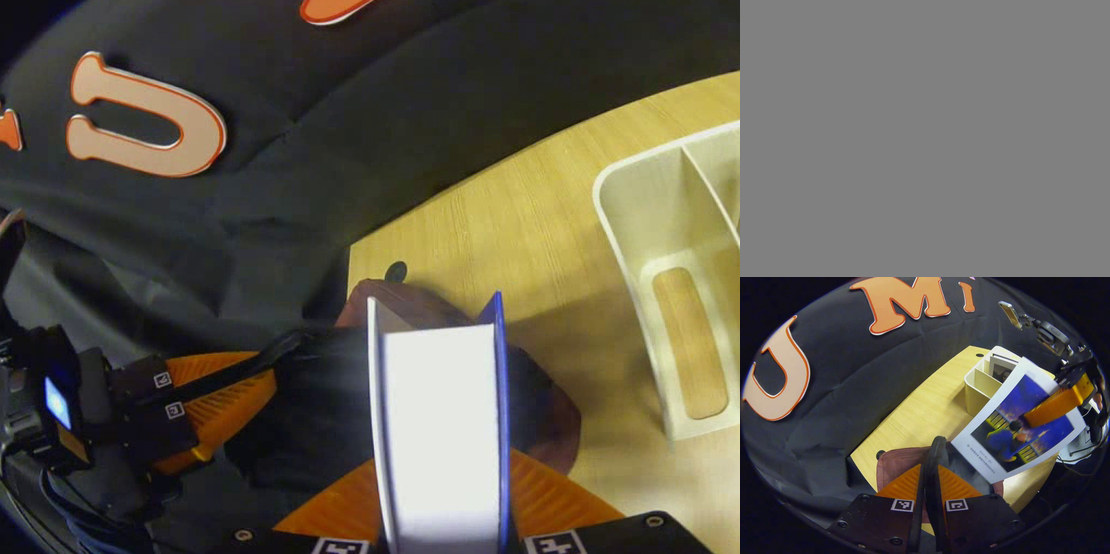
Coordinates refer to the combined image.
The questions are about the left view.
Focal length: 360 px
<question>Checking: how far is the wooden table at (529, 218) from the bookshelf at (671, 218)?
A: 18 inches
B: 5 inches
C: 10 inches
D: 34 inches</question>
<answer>C</answer>
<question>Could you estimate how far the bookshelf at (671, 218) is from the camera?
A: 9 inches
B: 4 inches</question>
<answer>A</answer>
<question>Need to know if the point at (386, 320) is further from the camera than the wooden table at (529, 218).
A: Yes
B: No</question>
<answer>B</answer>
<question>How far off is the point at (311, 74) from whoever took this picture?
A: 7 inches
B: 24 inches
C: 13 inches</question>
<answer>C</answer>
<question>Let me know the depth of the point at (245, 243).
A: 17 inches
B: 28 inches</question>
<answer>B</answer>
